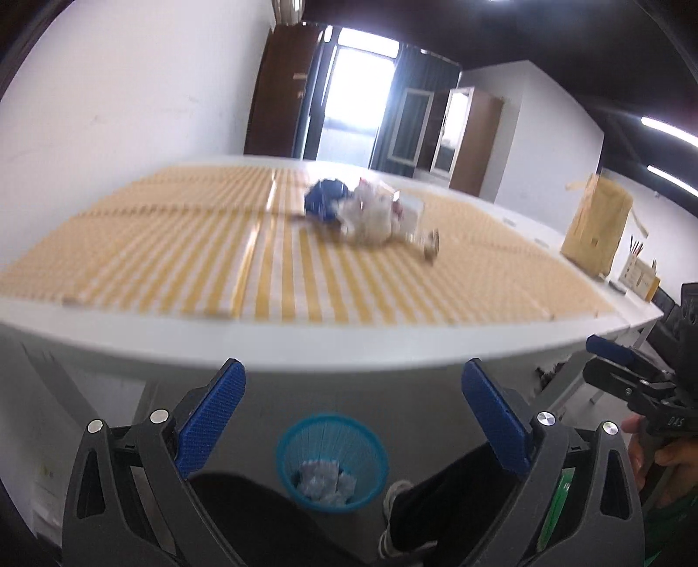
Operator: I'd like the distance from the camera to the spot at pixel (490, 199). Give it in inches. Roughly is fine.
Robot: 93 in
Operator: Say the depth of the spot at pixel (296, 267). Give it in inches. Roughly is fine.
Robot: 11 in
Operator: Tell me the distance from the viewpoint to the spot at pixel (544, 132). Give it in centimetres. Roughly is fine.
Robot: 191 cm
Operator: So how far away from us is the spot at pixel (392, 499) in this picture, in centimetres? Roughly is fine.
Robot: 61 cm
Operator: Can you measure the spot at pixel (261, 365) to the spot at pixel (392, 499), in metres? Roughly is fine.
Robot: 0.75 m
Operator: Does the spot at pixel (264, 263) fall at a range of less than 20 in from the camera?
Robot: yep
